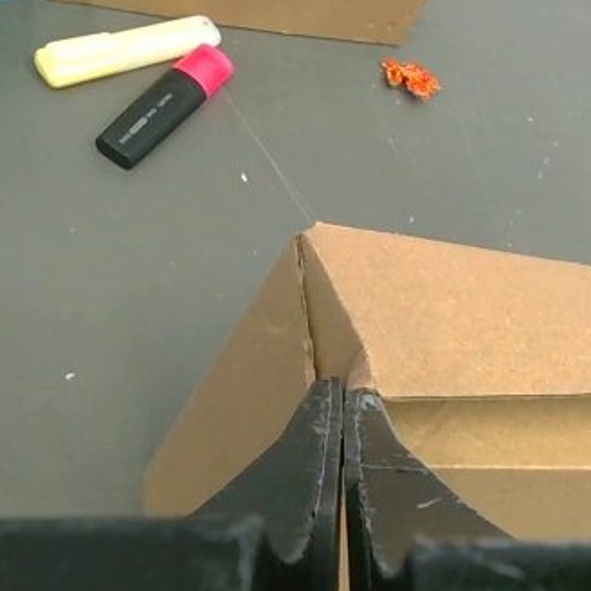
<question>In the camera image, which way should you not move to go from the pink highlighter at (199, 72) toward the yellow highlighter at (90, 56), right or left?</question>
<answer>right</answer>
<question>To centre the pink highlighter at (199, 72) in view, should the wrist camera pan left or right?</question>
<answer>left</answer>
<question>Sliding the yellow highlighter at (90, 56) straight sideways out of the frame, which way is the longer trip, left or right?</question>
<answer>right</answer>
